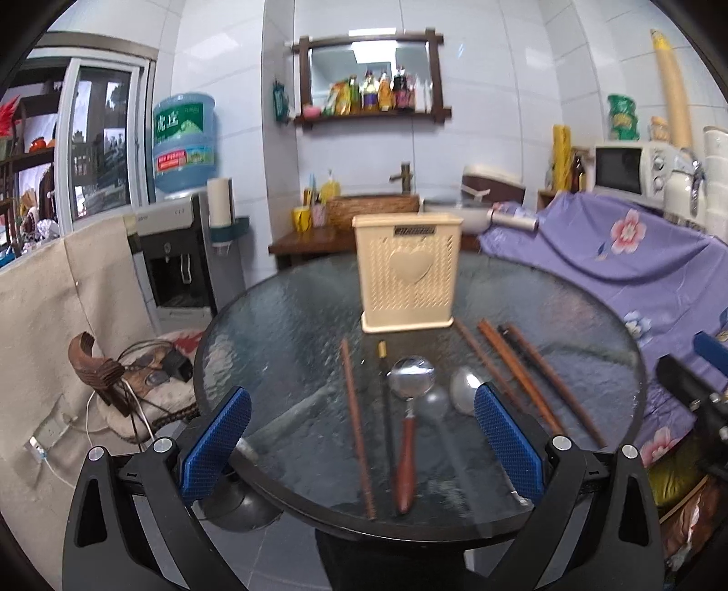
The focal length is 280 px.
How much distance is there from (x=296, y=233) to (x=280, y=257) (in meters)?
0.171

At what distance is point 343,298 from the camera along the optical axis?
0.524 metres

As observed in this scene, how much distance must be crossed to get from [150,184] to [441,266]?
1.212 metres

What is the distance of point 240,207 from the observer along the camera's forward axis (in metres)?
1.025

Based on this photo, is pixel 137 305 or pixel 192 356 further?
pixel 137 305

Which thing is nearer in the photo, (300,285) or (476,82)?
(300,285)

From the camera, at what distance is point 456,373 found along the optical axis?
0.275 meters

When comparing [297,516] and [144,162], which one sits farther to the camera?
[144,162]

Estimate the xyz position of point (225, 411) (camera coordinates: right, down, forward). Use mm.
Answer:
(-51, 39, 89)

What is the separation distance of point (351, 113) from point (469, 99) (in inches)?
24.36

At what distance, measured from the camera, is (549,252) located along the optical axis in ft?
2.622

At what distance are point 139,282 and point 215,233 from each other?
1.372 ft

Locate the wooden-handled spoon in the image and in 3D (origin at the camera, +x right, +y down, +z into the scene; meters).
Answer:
(408,423), at (0.041, 0.107, 0.237)

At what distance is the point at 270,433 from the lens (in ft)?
0.779

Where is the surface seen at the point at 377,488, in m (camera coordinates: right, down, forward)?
(0.011, 0.142, 0.183)

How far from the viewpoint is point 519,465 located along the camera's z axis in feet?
0.219

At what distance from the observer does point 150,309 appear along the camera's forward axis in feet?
3.000

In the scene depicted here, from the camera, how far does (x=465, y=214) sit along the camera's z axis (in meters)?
0.915

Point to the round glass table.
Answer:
(282, 327)

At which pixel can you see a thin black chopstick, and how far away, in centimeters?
[386,409], 26.4 centimeters
